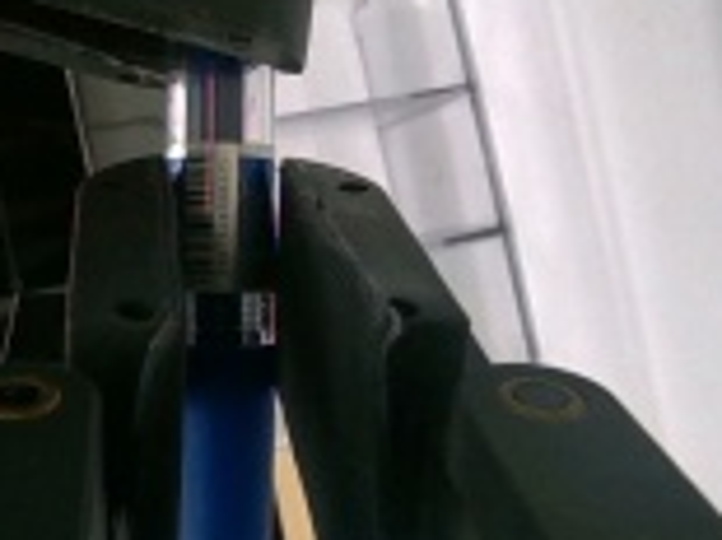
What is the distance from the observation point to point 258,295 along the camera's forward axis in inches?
3.92

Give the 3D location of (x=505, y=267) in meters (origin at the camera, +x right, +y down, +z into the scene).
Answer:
(0.038, -0.001, 0.296)

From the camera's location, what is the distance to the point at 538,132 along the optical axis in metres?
0.28

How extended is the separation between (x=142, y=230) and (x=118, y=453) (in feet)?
0.08

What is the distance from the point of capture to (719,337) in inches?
9.60

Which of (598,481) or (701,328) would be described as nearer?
(598,481)

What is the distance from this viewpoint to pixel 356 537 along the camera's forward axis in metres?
0.09

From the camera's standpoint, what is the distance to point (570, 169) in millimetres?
272

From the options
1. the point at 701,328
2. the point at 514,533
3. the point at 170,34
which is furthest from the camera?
the point at 701,328

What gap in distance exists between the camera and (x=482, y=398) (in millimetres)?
76

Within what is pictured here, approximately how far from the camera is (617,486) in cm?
6.8

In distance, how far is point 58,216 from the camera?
1.70 metres

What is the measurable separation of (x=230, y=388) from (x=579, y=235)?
7.42 inches

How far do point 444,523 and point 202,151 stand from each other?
4.1 cm

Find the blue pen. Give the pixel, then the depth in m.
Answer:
[225,379], 0.099 m

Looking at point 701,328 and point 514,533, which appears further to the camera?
point 701,328

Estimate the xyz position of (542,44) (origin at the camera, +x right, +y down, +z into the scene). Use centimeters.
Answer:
(4.5, -5.8, 27.0)

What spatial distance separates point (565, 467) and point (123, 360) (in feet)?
0.10

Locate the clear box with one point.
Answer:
[430, 118]
